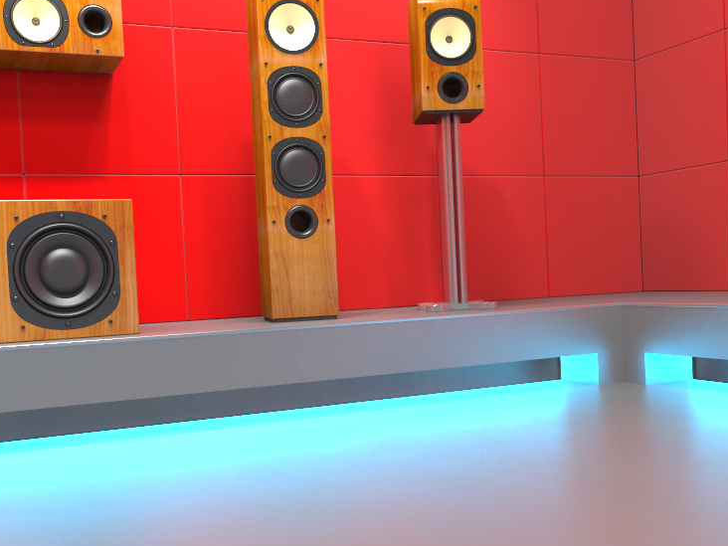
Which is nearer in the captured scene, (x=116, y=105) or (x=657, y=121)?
(x=116, y=105)

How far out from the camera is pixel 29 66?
2788 mm

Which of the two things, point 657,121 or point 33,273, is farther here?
point 657,121

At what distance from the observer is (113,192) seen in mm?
2931

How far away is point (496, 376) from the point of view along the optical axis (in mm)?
2837

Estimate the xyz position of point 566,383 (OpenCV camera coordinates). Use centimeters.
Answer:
(65, 36, 283)

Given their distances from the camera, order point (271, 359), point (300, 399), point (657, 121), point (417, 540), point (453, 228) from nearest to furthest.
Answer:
point (417, 540), point (271, 359), point (300, 399), point (453, 228), point (657, 121)

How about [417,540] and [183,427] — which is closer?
[417,540]

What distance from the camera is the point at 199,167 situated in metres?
3.05

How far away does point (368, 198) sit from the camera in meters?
3.31

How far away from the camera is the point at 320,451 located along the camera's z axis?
6.28ft

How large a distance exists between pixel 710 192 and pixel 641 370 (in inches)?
43.5

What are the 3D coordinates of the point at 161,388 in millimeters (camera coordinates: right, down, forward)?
(-505, 288, 2195)

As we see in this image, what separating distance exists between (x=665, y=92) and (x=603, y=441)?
2248mm

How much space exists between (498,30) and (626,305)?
1.36 metres

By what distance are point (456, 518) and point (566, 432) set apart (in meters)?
0.73

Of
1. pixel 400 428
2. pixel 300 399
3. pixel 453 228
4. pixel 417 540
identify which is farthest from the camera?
pixel 453 228

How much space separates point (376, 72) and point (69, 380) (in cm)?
176

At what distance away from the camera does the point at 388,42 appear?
11.0ft

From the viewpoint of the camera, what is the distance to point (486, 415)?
7.49ft

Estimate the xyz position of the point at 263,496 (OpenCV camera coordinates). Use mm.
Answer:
(-177, 392, 1531)

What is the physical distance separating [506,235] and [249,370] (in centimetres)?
160

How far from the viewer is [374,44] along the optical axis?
10.9 feet
